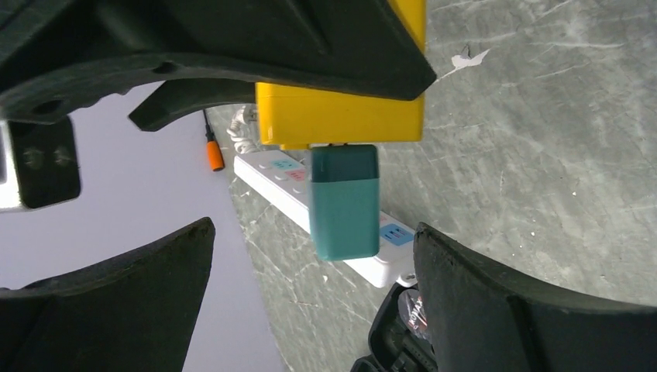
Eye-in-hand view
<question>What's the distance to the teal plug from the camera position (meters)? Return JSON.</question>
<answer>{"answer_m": 0.13}</answer>
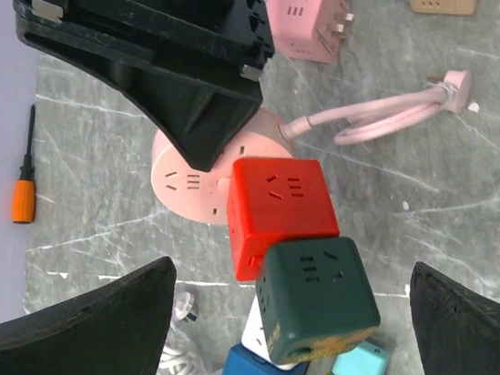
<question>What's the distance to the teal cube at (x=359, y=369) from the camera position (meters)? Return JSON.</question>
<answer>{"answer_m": 0.34}</answer>
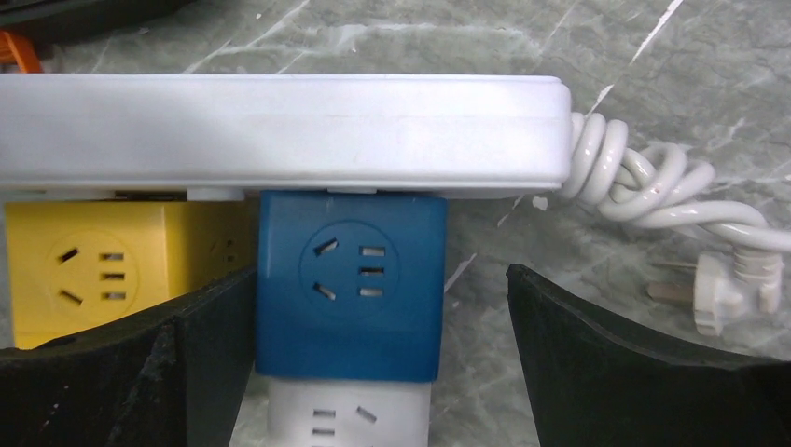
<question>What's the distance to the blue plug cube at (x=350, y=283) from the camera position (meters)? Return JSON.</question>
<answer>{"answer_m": 0.12}</answer>
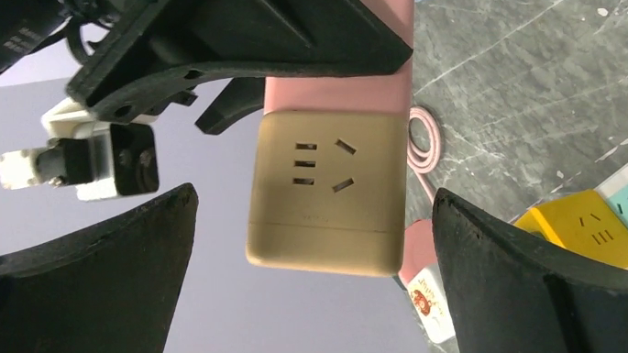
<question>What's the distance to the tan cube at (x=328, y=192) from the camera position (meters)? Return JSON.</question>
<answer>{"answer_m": 0.14}</answer>
